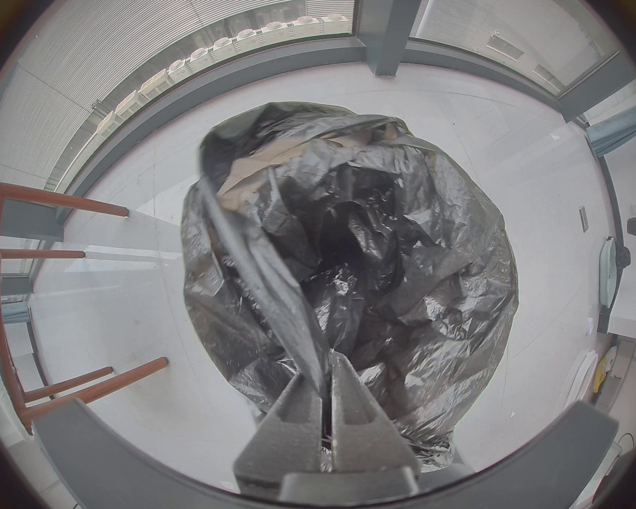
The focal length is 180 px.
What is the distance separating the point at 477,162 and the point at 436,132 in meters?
0.13

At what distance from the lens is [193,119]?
0.37 meters

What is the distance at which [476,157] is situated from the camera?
0.34m

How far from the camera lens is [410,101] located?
0.35m

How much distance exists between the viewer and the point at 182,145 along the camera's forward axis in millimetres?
365

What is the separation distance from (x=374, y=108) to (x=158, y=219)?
0.58 meters

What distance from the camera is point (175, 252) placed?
0.35 m

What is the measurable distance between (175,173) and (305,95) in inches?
14.51

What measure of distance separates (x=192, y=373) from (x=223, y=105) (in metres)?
0.68

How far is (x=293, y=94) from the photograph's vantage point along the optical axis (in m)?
0.36

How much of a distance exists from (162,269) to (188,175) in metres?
0.23

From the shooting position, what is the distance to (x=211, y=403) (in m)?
0.33

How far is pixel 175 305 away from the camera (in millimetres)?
348

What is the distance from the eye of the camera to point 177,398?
0.33 meters

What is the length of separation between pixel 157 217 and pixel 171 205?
52 millimetres

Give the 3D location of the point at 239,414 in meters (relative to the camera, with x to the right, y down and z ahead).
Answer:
(-0.193, 0.384, 0.328)

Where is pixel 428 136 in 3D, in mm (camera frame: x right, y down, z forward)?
(257, -280, 344)

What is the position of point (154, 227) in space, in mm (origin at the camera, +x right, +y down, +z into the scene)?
(-405, -70, 359)
